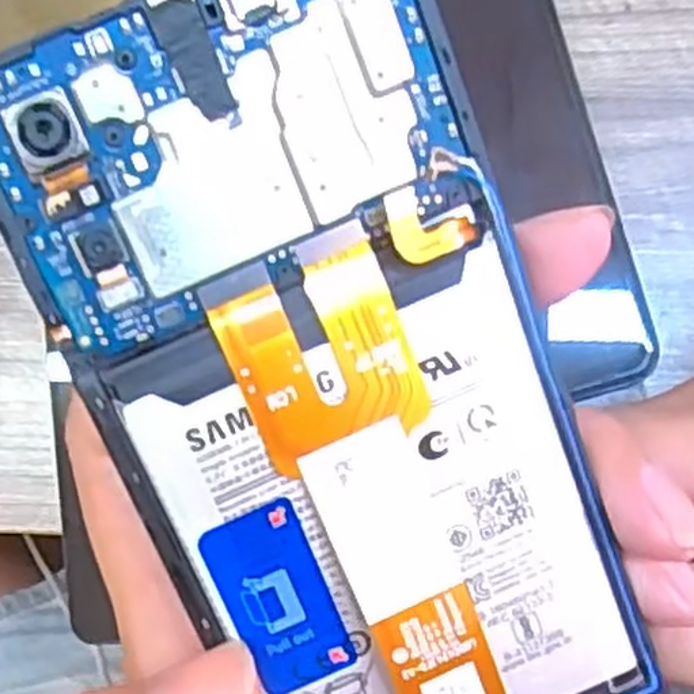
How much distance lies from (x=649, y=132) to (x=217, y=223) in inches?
6.97

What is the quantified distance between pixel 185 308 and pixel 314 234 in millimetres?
24

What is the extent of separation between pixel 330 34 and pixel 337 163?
0.019 metres

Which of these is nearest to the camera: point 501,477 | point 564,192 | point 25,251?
point 25,251

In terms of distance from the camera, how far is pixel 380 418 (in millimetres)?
158

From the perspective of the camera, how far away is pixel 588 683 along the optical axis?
0.176m

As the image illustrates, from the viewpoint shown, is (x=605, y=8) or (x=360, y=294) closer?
(x=360, y=294)

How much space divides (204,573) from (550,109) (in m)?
0.177

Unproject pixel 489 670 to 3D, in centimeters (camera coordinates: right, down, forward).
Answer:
(2.5, 5.7, 16.6)

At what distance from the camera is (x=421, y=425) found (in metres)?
0.160

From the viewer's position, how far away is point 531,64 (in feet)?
0.915

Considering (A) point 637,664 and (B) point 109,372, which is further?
(A) point 637,664

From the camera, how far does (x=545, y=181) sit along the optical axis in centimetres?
27.0

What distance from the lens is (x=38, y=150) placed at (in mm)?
140

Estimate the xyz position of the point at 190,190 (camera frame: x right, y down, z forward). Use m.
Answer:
(-0.024, -0.024, 0.148)

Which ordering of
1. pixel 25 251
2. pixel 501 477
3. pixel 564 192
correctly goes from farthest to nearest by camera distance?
pixel 564 192
pixel 501 477
pixel 25 251

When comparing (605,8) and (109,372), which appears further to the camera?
(605,8)

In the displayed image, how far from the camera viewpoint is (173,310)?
150mm

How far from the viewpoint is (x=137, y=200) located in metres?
0.146

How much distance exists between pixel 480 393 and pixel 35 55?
3.43 inches

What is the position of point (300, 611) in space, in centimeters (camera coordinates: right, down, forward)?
(-0.8, 4.6, 16.1)

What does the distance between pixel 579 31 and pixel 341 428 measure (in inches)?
7.10

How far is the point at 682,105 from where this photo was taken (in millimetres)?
287
